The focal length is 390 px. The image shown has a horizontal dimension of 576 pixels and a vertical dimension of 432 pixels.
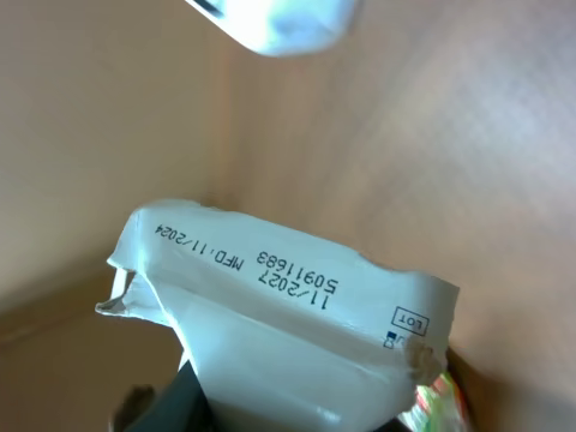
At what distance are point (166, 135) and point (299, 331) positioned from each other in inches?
22.41

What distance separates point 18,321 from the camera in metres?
0.844

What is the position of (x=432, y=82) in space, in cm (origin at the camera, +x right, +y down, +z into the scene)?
(7.0, -6.5, 18.9)

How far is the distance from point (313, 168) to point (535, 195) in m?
0.197

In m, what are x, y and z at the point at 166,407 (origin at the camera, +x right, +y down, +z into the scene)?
(-0.019, 0.030, 0.060)

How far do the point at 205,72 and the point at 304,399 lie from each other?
1.631 feet

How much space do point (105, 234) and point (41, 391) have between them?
0.373 meters

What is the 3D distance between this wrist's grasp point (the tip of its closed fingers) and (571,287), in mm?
146

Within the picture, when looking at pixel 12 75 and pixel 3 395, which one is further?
pixel 3 395

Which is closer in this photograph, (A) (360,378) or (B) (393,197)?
(A) (360,378)

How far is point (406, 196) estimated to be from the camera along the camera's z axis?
0.244 meters

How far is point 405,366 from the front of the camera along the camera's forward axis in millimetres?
63

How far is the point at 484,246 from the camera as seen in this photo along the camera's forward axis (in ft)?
0.673

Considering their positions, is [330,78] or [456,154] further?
[330,78]

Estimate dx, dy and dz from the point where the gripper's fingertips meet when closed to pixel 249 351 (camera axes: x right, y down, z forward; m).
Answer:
(-0.003, -0.011, -0.027)

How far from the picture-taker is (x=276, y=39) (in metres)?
0.226

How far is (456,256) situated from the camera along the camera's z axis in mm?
227

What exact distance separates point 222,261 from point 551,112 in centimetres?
14.0

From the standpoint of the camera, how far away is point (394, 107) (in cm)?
22.0

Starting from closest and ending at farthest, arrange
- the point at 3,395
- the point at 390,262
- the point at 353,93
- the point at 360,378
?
the point at 360,378 → the point at 353,93 → the point at 390,262 → the point at 3,395

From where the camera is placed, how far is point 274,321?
0.070 meters

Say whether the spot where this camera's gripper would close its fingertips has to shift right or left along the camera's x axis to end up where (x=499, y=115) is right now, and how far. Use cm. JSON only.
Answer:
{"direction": "right", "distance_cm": 9.3}

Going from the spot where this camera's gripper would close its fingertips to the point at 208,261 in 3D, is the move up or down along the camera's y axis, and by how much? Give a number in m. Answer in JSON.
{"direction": "up", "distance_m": 0.026}

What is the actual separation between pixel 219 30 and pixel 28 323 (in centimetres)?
80.7

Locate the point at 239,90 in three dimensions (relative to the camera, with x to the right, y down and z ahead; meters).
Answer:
(-0.053, -0.136, 0.421)

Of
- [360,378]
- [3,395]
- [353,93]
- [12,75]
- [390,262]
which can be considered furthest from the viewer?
[3,395]

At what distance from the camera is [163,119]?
1.818ft
